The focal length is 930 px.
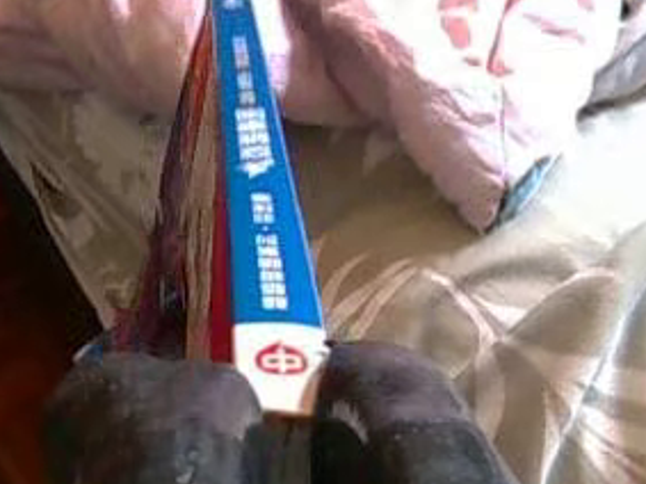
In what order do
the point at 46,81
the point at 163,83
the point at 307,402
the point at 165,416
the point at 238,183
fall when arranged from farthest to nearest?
1. the point at 46,81
2. the point at 163,83
3. the point at 238,183
4. the point at 307,402
5. the point at 165,416

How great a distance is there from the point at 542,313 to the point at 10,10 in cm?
31.5

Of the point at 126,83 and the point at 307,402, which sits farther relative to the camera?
the point at 126,83

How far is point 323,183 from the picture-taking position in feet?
1.412

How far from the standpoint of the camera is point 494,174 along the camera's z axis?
387 millimetres

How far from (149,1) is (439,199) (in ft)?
0.491

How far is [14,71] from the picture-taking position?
0.524m

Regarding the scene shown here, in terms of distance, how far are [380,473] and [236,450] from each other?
0.011 m

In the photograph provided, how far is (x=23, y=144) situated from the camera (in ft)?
2.143

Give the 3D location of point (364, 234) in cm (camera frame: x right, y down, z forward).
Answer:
(1.7, -0.3, 41.4)

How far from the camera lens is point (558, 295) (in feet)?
1.232

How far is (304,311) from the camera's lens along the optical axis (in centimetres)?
10.3

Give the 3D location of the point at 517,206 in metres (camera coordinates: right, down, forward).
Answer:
(0.082, -0.014, 0.401)

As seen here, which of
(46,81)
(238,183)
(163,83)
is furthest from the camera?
(46,81)

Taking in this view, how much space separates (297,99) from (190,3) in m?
0.060

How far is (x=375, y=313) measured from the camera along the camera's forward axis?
0.401m

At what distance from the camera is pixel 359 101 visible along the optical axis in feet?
1.314

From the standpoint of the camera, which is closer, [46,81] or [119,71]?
[119,71]

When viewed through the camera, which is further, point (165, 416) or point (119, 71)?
point (119, 71)

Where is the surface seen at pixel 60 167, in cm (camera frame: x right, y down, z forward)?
(-17.8, -5.0, 61.1)

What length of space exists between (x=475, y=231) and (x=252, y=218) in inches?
11.53

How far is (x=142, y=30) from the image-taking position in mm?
386

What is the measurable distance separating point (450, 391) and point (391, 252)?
326 mm
